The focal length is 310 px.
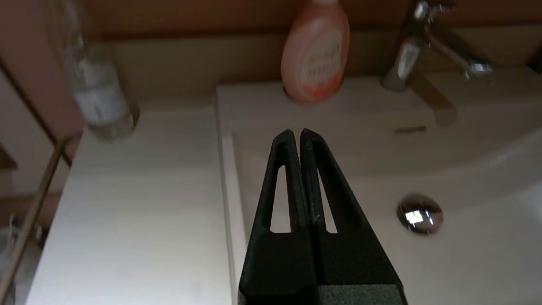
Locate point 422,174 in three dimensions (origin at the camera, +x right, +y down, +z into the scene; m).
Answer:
(0.273, 0.040, 0.553)

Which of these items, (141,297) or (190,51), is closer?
(141,297)

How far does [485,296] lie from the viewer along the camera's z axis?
0.41 m

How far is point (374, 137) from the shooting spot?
51.0 centimetres

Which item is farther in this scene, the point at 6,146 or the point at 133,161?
the point at 6,146

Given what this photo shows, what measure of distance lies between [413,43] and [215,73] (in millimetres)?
319

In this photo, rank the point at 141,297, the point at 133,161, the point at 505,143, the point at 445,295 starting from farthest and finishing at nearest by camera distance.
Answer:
the point at 505,143
the point at 133,161
the point at 445,295
the point at 141,297

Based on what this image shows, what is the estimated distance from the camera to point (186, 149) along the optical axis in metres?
0.50

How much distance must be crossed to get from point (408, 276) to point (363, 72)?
343mm

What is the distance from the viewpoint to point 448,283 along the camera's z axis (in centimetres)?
42.7

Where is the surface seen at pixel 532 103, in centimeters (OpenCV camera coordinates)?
(43.8, -8.3, 51.2)

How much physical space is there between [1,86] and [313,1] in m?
0.49

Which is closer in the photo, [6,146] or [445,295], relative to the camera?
[445,295]

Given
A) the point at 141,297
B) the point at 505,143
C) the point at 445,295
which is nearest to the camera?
the point at 141,297

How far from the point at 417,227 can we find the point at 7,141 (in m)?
0.74

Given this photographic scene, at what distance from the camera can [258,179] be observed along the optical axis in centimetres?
46.4

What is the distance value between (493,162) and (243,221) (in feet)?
1.58

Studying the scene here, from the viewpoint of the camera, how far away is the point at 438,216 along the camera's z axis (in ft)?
1.62

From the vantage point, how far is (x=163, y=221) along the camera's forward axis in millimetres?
414

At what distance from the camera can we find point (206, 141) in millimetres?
516

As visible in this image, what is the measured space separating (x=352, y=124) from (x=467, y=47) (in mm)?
181

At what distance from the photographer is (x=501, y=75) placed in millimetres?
563

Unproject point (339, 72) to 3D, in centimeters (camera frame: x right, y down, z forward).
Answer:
(10.5, -12.2, 47.3)
